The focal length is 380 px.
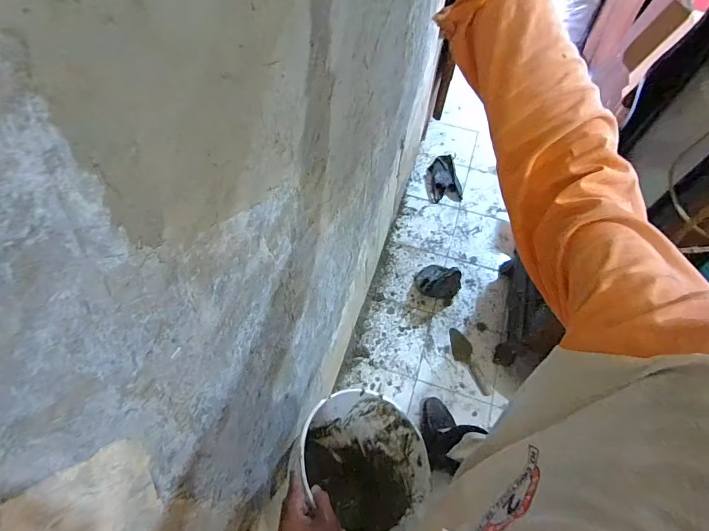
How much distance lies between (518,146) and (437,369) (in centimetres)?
134.8

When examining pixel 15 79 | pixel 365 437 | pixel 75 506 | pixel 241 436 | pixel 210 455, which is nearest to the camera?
pixel 15 79

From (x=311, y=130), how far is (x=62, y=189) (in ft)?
1.19

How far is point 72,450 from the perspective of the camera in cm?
25.0

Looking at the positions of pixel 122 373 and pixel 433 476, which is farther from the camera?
pixel 433 476

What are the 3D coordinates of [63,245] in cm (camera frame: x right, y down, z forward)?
(-15.8, -1.1, 20.6)

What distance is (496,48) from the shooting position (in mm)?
337

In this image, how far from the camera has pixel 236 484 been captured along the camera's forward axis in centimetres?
61.8

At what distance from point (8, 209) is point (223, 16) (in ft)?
0.65

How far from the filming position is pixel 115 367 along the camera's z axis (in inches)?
10.66

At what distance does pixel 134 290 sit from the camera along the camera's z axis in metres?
0.27

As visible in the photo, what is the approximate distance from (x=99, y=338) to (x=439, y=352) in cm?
149.2

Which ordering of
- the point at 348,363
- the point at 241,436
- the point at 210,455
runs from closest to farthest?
the point at 210,455 < the point at 241,436 < the point at 348,363

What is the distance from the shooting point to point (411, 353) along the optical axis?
5.270 feet

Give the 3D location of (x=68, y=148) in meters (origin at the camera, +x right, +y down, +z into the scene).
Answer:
(-0.147, -0.060, 0.195)

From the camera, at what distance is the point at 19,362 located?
0.651ft

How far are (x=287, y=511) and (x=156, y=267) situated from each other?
15.93 inches

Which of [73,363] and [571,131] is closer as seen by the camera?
[73,363]

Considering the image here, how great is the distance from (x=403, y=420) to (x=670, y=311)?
558 mm

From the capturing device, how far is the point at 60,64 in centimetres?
17.9

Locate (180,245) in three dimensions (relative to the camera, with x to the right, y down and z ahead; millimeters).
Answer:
(-140, -16, 305)

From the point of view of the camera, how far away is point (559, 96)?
0.33 m

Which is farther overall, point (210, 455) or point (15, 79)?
point (210, 455)
